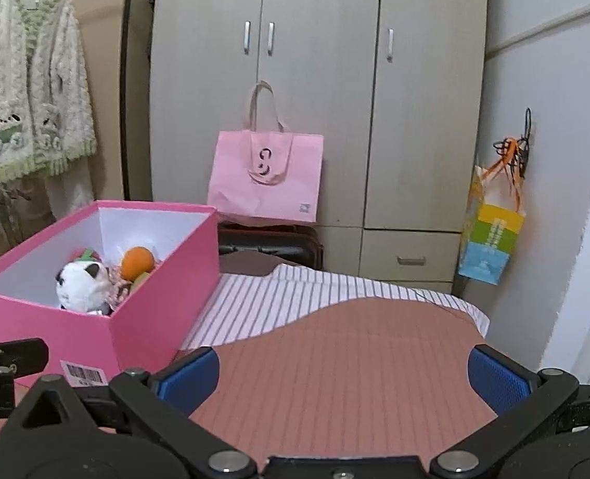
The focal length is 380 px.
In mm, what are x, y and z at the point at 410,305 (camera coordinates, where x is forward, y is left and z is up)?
(503, -156, -89)

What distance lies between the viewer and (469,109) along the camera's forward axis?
108.3cm

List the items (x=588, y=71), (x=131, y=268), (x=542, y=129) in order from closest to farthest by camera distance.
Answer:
(x=131, y=268) < (x=588, y=71) < (x=542, y=129)

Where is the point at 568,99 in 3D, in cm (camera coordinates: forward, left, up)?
(59.5, -53.4, 29.3)

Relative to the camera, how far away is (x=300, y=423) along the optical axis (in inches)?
12.11

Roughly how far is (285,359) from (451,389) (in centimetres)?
17.5

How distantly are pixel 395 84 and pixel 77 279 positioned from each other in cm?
100.7

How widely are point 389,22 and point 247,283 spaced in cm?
91.4

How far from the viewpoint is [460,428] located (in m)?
0.293

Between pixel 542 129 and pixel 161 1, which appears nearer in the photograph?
pixel 542 129

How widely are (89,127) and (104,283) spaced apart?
0.973 m

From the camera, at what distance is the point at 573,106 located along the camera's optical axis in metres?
0.576

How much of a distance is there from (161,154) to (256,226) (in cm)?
40.7

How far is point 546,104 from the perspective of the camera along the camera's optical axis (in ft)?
2.288

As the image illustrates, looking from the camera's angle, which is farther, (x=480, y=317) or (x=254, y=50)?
(x=254, y=50)

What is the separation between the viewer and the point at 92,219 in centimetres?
52.8

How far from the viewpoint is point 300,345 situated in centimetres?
41.9

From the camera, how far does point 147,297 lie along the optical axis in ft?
1.051

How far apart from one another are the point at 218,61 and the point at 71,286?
898 millimetres

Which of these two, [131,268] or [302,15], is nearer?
[131,268]

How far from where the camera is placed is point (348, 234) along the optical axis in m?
1.248

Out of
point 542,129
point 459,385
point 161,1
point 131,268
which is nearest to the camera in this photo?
point 459,385

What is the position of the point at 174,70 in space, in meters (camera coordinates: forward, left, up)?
(1.087, 0.385, 0.524)
